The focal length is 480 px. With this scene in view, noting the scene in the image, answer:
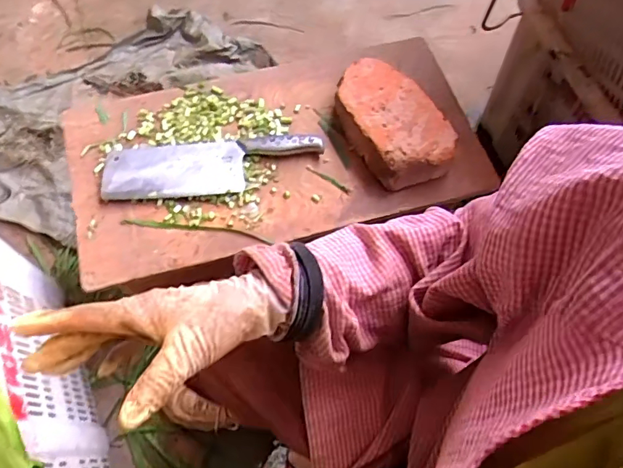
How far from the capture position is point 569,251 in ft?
0.820

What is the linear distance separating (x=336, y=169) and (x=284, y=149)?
81mm

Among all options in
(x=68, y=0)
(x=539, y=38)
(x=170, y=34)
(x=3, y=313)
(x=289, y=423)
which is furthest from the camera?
(x=68, y=0)

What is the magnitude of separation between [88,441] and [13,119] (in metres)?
0.740

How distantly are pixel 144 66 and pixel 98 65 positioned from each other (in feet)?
0.367

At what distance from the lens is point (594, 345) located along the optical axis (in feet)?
0.701

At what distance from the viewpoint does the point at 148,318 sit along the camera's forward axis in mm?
309

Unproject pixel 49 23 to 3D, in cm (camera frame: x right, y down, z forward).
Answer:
(-68.0, -54.7, 124.5)

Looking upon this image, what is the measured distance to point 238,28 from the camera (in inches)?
49.19

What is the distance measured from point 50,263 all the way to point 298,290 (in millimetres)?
793

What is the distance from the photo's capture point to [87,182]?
676 millimetres

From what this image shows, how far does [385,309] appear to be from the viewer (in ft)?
1.237

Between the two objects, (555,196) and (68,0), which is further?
(68,0)

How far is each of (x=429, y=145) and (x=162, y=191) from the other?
1.216 feet

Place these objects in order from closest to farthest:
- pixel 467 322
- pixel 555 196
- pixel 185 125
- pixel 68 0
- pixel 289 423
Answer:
1. pixel 555 196
2. pixel 467 322
3. pixel 289 423
4. pixel 185 125
5. pixel 68 0

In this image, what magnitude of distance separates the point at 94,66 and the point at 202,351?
1.085 metres

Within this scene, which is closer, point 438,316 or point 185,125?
point 438,316

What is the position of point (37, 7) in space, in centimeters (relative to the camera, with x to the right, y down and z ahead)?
(-72.6, -60.1, 127.2)

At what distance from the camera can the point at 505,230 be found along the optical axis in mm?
273

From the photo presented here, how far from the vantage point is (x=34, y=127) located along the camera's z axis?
1.063m

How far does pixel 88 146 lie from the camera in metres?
0.707

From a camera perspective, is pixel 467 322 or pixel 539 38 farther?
pixel 539 38

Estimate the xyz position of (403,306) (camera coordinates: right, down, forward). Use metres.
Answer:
(0.072, 0.057, 0.379)
